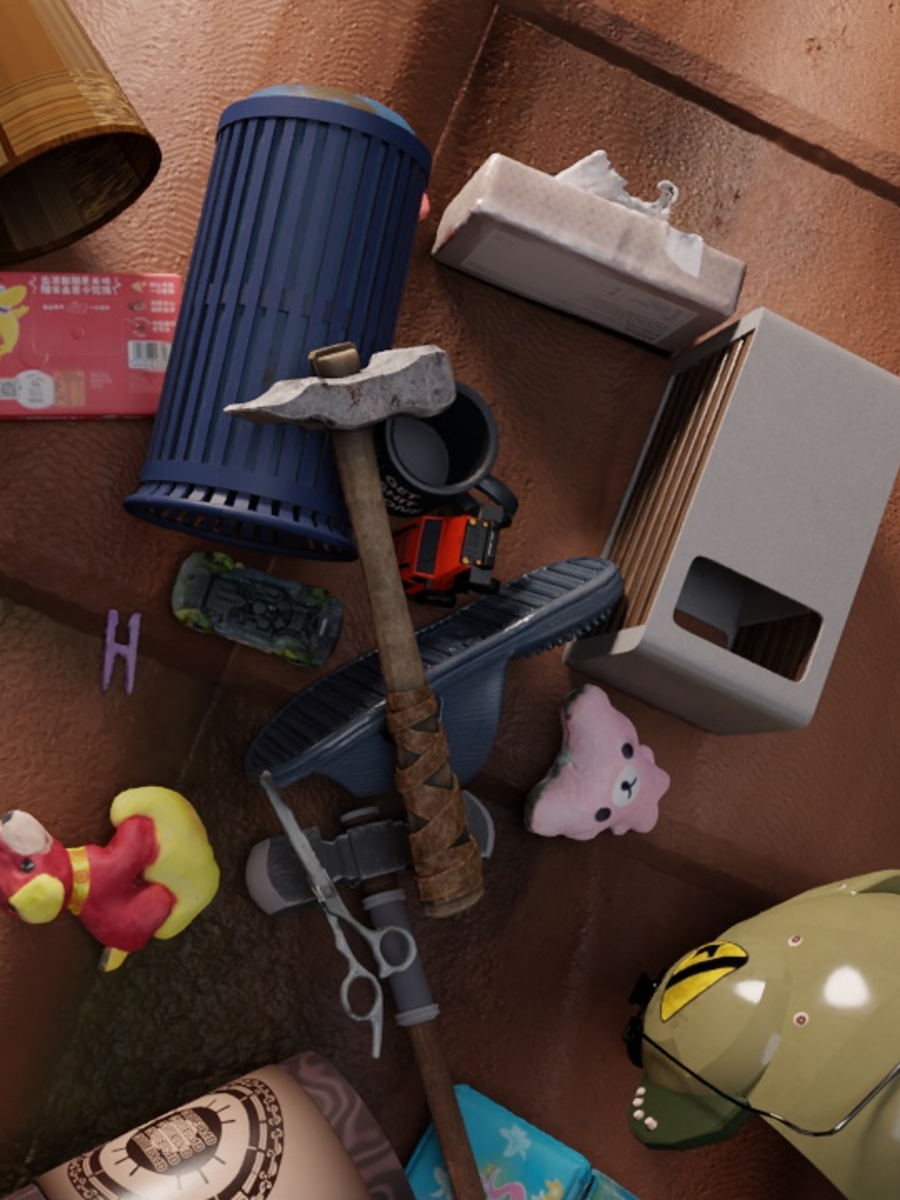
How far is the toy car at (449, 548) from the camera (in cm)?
92.4
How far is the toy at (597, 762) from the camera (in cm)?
95.6
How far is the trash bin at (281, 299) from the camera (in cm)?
88.7
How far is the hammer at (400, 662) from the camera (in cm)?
82.4
